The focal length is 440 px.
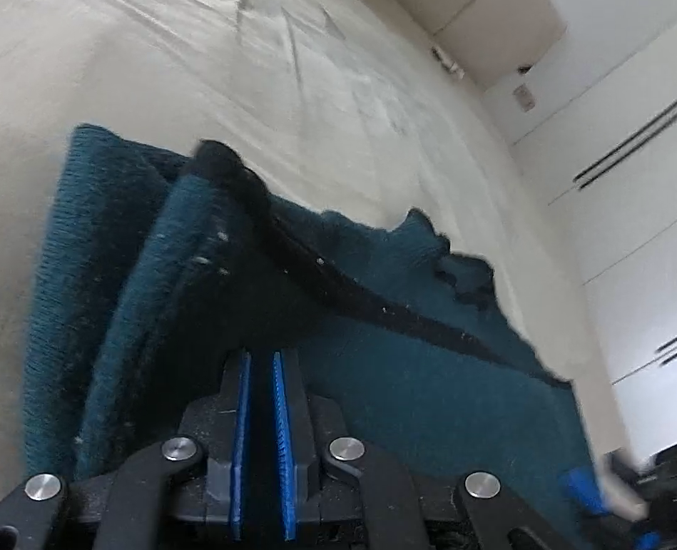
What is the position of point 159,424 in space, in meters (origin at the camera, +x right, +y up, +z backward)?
(-0.040, -0.035, -0.092)

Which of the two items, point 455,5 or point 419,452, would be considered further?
point 455,5

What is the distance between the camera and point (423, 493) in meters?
0.072

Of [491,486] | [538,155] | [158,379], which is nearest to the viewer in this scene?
[491,486]

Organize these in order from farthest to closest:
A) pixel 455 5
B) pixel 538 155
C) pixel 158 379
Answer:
pixel 538 155
pixel 455 5
pixel 158 379

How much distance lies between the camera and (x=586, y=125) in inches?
83.48

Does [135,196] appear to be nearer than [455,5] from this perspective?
Yes

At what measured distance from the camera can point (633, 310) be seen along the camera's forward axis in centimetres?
171.0

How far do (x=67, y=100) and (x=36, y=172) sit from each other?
1.50 inches

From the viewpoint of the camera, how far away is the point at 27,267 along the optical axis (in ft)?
0.276

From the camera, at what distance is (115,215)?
94 millimetres

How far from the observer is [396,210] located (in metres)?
0.305

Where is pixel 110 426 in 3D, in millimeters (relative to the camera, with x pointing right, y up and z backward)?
(-46, -32, -78)

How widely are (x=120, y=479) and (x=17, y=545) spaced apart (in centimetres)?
2.2

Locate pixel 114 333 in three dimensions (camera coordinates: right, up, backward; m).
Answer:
(-0.047, -0.013, -0.086)

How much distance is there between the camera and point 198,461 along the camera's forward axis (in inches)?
2.72

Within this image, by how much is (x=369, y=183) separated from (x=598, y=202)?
2.175 meters

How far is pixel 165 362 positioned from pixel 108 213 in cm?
3.8

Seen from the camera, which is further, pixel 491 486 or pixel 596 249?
pixel 596 249

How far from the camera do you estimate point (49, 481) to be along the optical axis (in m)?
0.055

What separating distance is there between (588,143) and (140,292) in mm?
2570

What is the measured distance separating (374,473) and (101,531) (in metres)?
0.046

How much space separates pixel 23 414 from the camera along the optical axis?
0.232ft
